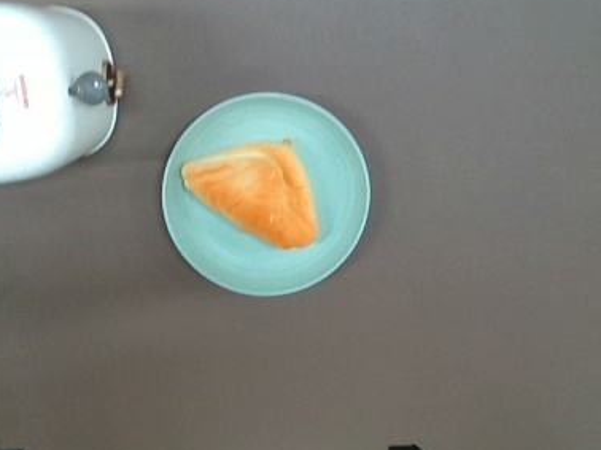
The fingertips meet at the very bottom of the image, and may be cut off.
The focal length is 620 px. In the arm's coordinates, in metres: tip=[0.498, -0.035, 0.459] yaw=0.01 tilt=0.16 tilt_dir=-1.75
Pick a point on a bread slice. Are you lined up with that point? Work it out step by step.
Bread slice: pixel (253, 183)
Going straight down, the gripper lands at: (254, 160)
Gap right in the image ≈ -0.001 m
Gap up in the image ≈ -0.021 m
Image right, in the arm's axes = (cos(yaw), sin(yaw)) = (cos(0.01), sin(0.01)) = (1.000, 0.010)
Image up, in the arm's axes = (-sin(yaw), cos(yaw)) = (-0.010, 1.000)
Move = gap right × image right + gap up × image up = -0.001 × (1.000, 0.010) + (-0.021) × (-0.010, 1.000) = (-0.001, -0.021) m
Goal = tip + move = (0.498, -0.035) + (-0.001, -0.021) = (0.497, -0.056) m
Distance to move = √((-0.001)² + (-0.021)²) = 0.021 m
Lined up (within 0.02 m)? 0.021 ≥ 0.02, so no
